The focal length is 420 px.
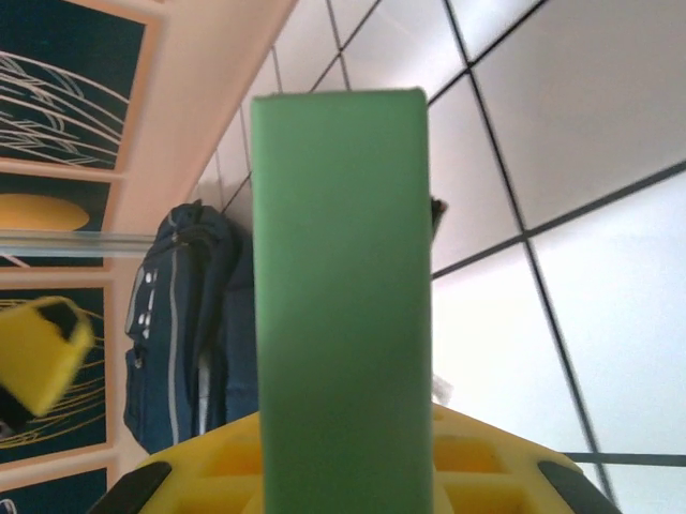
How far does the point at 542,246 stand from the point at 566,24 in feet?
0.327

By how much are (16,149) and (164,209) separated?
0.261m

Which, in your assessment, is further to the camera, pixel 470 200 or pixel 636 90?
pixel 470 200

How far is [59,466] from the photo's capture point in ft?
2.446

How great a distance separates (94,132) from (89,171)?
109 millimetres

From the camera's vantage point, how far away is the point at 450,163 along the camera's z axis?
242mm

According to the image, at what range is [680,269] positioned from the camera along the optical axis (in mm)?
152

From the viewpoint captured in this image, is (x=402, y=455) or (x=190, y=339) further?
(x=190, y=339)

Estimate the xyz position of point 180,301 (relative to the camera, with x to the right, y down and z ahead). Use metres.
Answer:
(-0.174, 0.043, 0.453)

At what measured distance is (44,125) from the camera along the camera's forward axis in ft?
1.823

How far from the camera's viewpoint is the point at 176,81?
51.0 cm

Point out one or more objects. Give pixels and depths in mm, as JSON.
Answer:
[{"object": "green notebook", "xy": [341, 300], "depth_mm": 52}]

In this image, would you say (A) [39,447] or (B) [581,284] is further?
(A) [39,447]

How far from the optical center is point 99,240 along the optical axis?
87.5 cm

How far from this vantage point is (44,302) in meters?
0.198

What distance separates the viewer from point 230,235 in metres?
0.455

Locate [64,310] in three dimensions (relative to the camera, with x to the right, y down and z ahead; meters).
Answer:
(-0.131, 0.023, 0.198)

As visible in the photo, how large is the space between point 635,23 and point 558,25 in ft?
0.108
